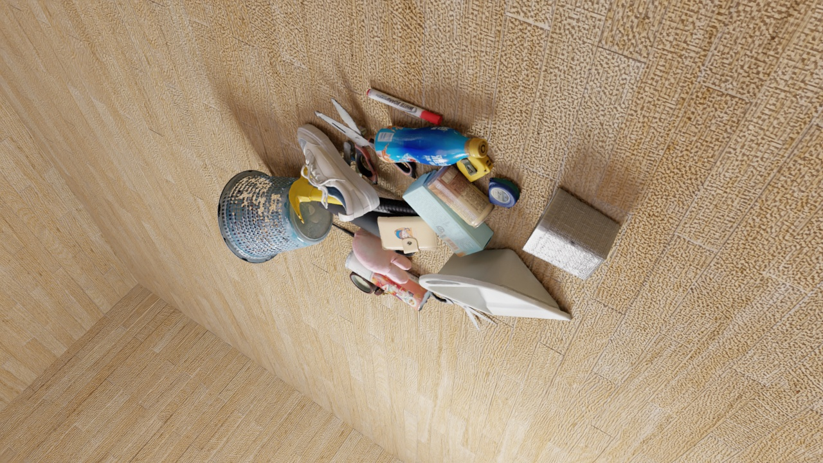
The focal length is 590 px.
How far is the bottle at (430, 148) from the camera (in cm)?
98.6
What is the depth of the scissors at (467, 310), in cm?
136.2
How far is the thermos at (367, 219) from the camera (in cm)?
127.6
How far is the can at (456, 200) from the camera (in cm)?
104.3
